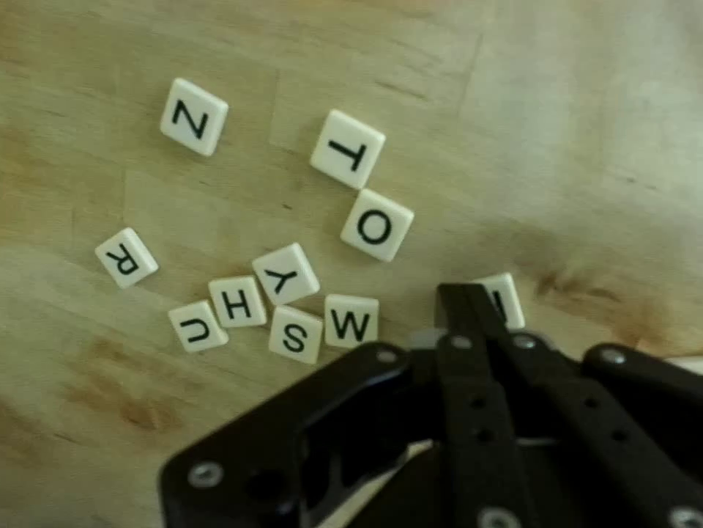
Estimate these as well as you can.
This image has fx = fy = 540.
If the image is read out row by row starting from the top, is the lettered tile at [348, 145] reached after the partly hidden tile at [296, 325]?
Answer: No.
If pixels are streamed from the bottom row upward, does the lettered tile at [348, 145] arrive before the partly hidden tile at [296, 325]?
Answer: No.
